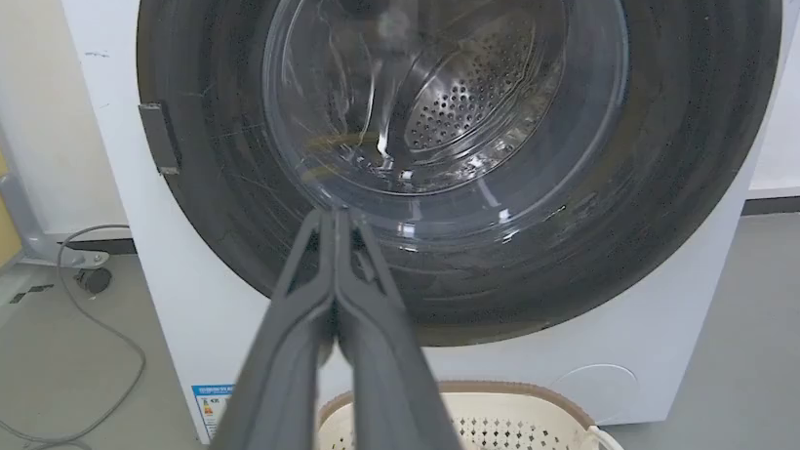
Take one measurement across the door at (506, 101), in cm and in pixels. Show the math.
Actual size ≈ 48.9 cm
Edge pixels: (141, 101), (768, 101)
Apparent size = 768 - 141 = 627 px
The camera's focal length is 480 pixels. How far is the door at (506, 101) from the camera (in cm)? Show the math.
Depth = focal length * actual size / apparent size = 480 * 48.9 / 627 = 37.4 cm
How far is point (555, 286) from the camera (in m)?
0.449
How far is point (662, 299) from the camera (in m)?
0.509
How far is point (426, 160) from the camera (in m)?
0.490
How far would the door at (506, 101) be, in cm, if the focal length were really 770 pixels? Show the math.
Depth = focal length * actual size / apparent size = 770 * 48.9 / 627 = 60.1 cm
